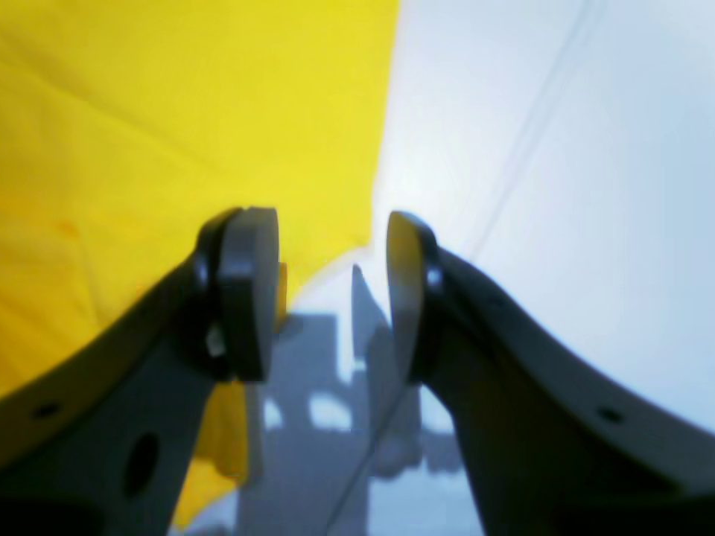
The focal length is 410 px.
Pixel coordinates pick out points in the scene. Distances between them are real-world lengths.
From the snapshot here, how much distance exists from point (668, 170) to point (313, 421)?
209 mm

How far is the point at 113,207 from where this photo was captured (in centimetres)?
19.4

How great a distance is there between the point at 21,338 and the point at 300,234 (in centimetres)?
15.0

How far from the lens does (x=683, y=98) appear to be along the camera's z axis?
205mm

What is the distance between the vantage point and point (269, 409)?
0.648 ft

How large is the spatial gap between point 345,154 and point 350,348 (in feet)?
0.308

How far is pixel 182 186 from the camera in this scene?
0.195 metres

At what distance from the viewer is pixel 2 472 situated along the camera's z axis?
0.041 m

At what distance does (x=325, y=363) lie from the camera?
199 mm

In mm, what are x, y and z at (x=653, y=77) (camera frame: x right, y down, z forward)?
(141, -91, 204)

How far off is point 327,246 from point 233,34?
114 mm

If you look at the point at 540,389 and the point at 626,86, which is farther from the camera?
the point at 626,86

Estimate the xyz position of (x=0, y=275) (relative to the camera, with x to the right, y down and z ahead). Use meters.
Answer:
(-0.182, 0.004, 0.194)

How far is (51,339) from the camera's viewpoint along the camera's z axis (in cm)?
19.3

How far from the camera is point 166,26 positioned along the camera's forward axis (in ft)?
0.642

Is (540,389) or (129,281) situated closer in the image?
(540,389)

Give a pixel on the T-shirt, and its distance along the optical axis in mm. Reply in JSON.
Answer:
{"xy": [110, 135], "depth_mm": 195}
